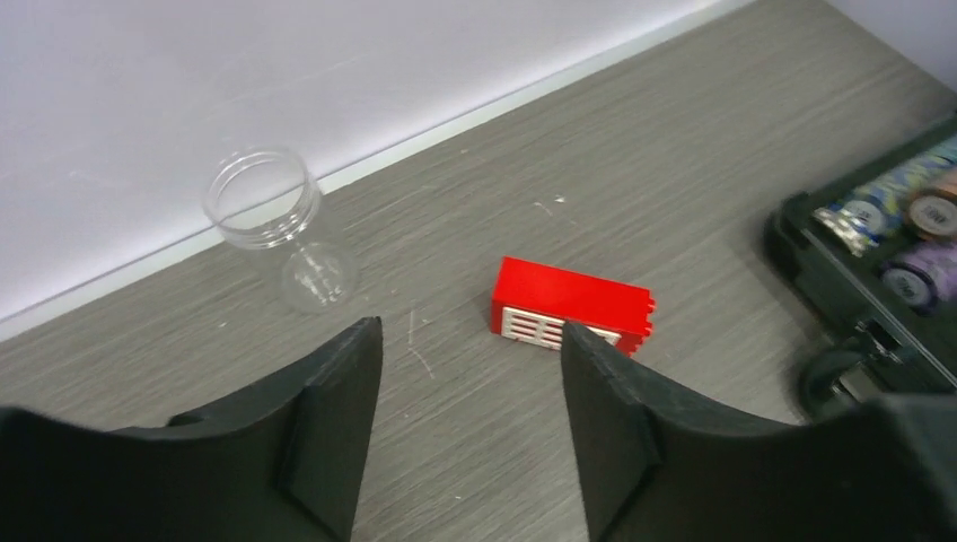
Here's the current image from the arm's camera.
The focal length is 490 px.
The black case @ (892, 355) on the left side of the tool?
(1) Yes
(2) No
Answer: 2
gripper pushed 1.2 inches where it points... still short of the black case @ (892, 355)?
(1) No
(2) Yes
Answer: 2
